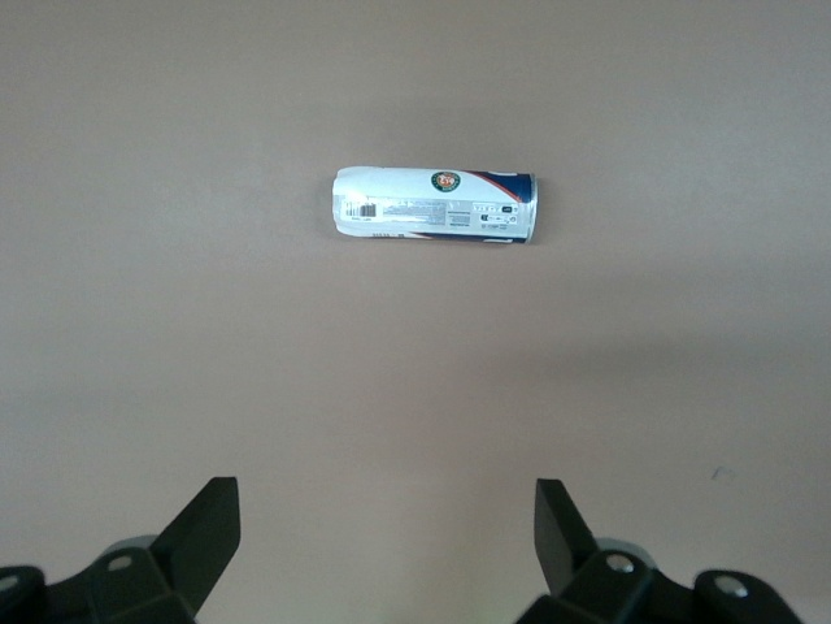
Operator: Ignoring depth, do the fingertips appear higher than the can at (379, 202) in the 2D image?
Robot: No.
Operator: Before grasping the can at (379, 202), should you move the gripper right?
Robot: No.
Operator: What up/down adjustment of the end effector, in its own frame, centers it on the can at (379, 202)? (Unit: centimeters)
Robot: 15 cm up.
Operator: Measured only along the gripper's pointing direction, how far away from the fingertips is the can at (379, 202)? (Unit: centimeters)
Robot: 37 cm forward.
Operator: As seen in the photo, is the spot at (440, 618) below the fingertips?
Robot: Yes.
